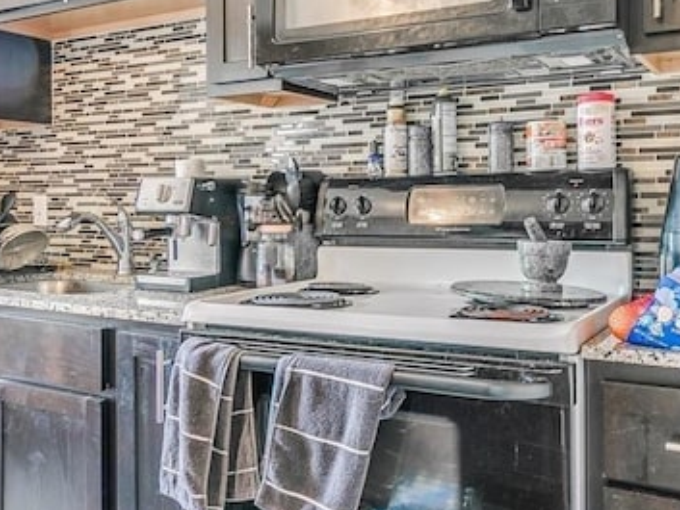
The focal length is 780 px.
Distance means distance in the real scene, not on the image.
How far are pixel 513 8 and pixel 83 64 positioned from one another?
5.66 ft

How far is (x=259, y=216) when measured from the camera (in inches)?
82.1

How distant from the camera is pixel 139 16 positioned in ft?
8.19

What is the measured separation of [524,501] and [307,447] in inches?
14.8

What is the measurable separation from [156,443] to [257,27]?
3.26ft

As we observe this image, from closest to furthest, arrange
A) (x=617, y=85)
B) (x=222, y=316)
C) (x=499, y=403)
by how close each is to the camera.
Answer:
1. (x=499, y=403)
2. (x=222, y=316)
3. (x=617, y=85)

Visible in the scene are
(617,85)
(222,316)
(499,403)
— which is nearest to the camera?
(499,403)

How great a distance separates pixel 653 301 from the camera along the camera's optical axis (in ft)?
4.37

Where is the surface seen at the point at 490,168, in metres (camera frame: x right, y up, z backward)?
(0.37, 0.22, -1.97)

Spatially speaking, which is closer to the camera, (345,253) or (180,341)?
(180,341)

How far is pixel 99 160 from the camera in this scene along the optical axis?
268cm

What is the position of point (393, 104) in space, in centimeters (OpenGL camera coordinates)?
(14, 39, -204)

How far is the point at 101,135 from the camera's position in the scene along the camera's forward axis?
2668 mm

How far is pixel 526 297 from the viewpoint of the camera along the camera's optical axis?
1595 mm

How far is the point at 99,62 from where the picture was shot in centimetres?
266

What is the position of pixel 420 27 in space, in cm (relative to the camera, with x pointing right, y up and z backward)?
(17, 48, -163)

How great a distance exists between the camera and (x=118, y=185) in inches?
104

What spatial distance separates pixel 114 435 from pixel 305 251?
0.68 metres

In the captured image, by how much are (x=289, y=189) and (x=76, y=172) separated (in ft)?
3.42

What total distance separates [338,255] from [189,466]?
0.75m

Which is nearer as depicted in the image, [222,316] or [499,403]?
[499,403]

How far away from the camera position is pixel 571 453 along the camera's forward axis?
128cm

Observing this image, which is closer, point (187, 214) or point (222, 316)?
point (222, 316)
